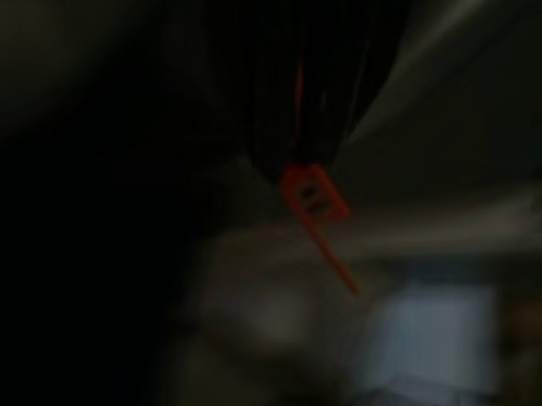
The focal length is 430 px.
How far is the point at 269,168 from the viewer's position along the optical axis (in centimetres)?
9.5

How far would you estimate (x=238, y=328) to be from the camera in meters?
0.904

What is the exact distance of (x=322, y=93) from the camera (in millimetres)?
79

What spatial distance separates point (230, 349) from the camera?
0.882 metres
